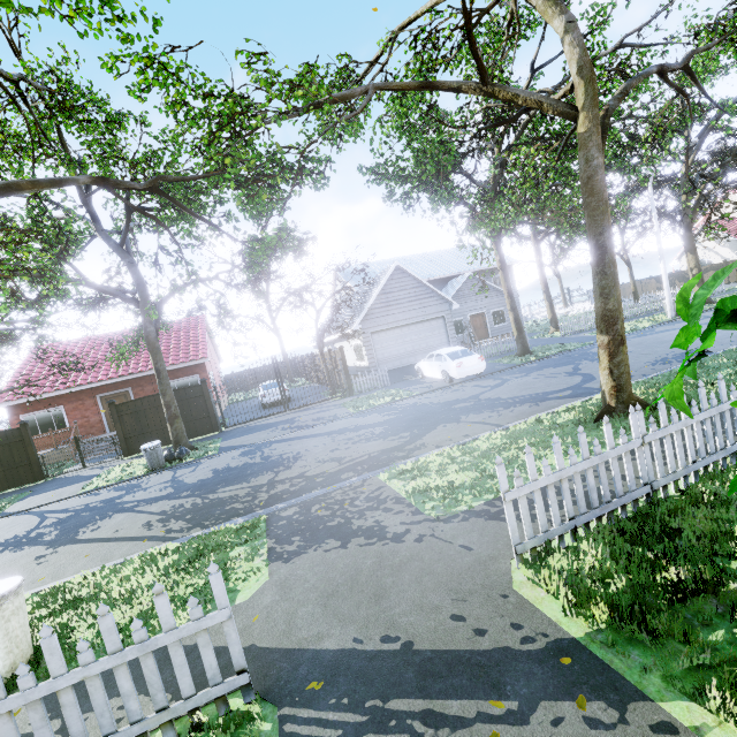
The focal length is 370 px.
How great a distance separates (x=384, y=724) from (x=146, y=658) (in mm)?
1857

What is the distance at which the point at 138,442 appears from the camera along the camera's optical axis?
16391 millimetres

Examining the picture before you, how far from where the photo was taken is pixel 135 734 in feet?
9.23

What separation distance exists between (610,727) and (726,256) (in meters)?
54.3

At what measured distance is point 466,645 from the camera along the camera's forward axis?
121 inches

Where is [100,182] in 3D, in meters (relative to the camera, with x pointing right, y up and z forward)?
(-5.39, 3.74, 7.42)

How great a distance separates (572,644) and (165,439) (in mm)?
17598

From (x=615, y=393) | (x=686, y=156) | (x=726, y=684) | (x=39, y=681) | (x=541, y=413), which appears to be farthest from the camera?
(x=686, y=156)

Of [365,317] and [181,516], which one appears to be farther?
[365,317]

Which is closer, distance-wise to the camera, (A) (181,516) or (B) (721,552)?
(B) (721,552)

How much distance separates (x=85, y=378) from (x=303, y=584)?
21.9m

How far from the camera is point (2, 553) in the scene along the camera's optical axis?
8.34 meters

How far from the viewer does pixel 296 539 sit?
223 inches

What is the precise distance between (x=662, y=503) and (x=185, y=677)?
484 centimetres

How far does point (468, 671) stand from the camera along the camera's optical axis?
111 inches

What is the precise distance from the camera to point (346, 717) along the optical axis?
2709 mm

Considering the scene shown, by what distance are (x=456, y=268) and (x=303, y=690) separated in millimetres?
32447

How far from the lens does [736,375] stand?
27.7 feet

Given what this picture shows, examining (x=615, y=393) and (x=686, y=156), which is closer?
(x=615, y=393)

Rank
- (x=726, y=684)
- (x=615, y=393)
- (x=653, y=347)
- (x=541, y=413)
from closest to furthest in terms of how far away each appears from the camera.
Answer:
1. (x=726, y=684)
2. (x=615, y=393)
3. (x=541, y=413)
4. (x=653, y=347)

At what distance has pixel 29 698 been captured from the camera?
2.61 meters

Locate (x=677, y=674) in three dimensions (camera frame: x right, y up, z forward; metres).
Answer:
(2.05, -2.03, 2.45)

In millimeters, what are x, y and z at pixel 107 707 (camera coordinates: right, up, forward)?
(-1959, -2547, 2768)
